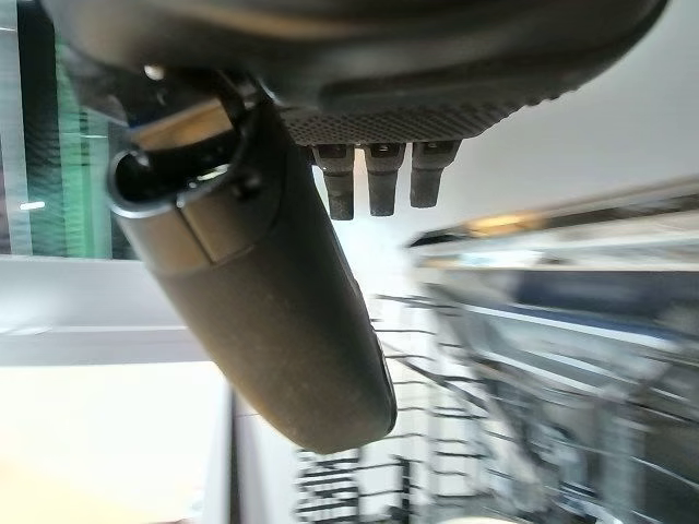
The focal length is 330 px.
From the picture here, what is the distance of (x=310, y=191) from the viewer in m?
0.065

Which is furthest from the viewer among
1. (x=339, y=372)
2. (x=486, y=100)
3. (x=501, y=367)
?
(x=501, y=367)

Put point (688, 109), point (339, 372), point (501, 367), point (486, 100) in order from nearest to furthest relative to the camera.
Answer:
1. point (486, 100)
2. point (339, 372)
3. point (688, 109)
4. point (501, 367)

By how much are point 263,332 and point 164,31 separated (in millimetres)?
50

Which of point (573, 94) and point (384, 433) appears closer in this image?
point (384, 433)

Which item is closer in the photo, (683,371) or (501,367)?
(683,371)

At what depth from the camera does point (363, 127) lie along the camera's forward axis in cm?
7.3

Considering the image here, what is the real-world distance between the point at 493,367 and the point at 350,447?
24.9 centimetres

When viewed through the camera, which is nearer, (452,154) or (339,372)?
(339,372)

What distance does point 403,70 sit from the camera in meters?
0.047

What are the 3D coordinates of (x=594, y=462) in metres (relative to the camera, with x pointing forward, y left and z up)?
(0.266, -0.200, -0.154)

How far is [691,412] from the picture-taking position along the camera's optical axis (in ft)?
0.686

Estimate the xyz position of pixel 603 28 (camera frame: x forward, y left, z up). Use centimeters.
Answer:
(4.5, -3.5, 3.4)

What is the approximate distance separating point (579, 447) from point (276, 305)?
327 mm

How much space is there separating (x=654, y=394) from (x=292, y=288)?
28.8cm

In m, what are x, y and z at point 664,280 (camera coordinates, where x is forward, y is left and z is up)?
(0.216, -0.207, -0.005)

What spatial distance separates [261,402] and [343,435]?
27 millimetres

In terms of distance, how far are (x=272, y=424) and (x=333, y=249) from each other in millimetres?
53

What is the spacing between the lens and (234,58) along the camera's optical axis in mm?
45

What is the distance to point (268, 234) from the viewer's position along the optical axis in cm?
5.7

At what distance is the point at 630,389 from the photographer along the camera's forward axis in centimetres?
24.0

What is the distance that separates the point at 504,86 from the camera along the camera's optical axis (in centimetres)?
5.1

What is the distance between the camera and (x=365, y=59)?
45 millimetres
